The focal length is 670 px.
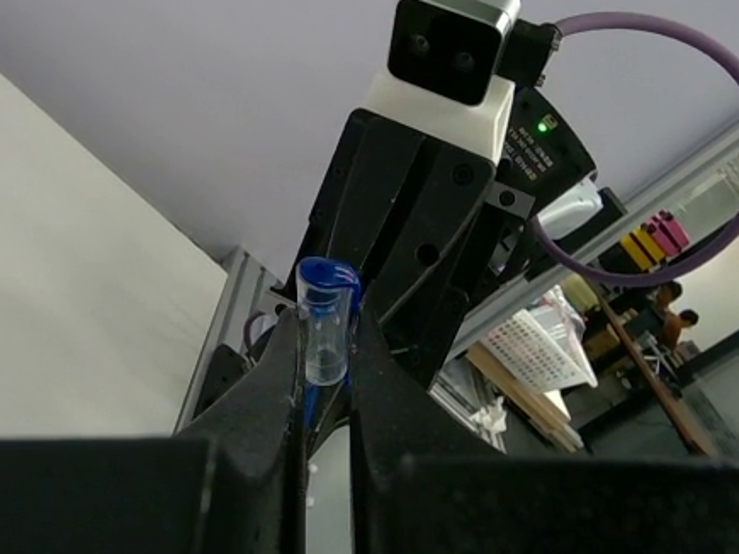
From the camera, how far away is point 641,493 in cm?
3.4

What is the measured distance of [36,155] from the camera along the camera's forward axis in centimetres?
64.1

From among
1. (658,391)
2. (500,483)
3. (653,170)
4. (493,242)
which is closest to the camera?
(500,483)

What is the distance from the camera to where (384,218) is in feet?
0.78

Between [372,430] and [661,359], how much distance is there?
445.6 cm

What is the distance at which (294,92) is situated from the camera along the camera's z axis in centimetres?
75.9

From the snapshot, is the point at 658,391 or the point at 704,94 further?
the point at 658,391

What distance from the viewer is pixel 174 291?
687 mm

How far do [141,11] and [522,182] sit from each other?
0.56m

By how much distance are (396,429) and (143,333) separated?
0.57 metres

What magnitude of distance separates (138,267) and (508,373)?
756mm

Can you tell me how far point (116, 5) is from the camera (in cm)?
70.4

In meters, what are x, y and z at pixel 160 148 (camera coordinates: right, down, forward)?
(-0.254, -0.156, 0.789)

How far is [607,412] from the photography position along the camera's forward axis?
4685 millimetres

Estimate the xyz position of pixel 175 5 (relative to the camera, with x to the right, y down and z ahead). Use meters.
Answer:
(-0.214, -0.299, 0.706)

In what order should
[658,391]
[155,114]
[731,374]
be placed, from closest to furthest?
1. [155,114]
2. [658,391]
3. [731,374]

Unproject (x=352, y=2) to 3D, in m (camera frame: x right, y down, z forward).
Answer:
(-0.019, -0.299, 0.708)

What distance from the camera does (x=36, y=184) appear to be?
613 mm

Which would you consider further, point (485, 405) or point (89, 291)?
point (485, 405)

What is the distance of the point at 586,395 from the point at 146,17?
15.138ft

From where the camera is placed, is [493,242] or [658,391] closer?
[493,242]

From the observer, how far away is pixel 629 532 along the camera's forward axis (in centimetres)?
3.3

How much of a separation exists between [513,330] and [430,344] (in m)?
0.89
